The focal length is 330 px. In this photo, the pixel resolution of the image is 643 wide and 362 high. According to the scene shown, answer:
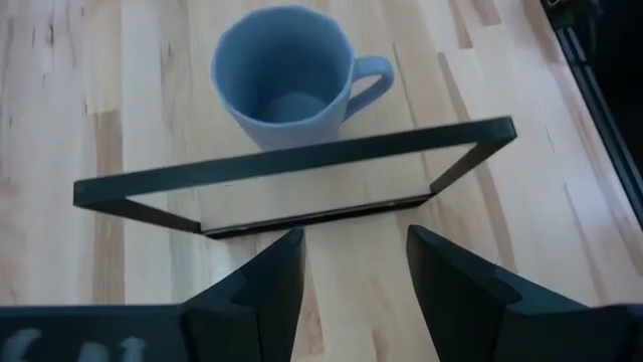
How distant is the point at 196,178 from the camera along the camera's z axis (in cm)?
14.9

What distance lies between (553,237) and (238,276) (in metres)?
0.354

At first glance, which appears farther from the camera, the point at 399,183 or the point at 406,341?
the point at 399,183

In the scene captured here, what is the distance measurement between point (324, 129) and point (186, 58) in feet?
0.843

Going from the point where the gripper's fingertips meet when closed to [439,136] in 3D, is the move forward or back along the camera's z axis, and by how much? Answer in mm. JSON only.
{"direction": "forward", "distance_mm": 43}

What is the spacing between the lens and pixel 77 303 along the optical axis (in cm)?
30.5

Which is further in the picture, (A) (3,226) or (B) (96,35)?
(B) (96,35)

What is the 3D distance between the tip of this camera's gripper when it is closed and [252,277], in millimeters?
47

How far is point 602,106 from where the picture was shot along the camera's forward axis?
1.175ft

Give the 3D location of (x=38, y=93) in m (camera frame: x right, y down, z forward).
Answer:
(-0.326, -0.104, 0.367)

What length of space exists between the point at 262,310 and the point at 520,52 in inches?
17.37

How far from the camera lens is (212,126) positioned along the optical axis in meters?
0.356

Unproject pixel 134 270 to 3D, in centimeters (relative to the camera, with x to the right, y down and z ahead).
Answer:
(-18.5, 8.4, 31.3)

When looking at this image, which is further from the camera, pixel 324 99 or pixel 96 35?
pixel 96 35

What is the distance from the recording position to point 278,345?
2.87 inches

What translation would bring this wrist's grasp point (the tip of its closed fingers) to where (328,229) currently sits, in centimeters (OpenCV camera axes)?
(-0.7, 2.6, 21.5)

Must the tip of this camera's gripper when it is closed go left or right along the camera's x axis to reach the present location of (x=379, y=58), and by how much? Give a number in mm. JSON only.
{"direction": "right", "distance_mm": 28}

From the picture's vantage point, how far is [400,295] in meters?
0.308

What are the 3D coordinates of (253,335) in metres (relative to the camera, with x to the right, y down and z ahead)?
(-0.012, 0.026, 0.056)

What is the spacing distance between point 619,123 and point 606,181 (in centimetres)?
6.9

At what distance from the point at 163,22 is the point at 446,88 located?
34.8 cm

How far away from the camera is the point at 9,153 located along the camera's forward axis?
34.6cm

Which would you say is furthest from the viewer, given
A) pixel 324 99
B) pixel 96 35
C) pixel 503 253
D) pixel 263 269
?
pixel 96 35

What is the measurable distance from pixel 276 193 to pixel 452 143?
215 millimetres

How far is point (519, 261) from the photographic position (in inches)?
12.46

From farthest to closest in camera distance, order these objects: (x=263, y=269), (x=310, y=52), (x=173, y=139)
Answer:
(x=173, y=139) → (x=310, y=52) → (x=263, y=269)

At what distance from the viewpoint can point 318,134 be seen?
217 millimetres
